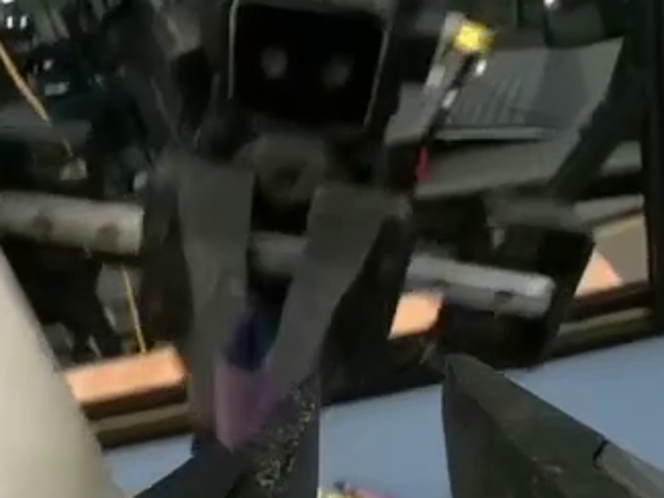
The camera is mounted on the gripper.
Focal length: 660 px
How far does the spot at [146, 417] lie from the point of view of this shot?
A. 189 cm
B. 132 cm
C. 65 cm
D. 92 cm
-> C
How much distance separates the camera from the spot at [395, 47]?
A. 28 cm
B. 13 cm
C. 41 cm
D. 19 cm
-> D
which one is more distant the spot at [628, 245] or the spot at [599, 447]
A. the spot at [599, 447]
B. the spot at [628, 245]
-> B
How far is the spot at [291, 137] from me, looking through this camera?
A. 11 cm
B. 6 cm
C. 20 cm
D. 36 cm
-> C
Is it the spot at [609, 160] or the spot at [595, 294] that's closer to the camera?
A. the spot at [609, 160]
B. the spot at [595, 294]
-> A
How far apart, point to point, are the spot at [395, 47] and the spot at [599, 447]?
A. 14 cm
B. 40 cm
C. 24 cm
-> A
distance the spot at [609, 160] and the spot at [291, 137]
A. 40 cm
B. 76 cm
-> A
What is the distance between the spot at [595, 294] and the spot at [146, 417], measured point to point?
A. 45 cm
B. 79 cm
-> A
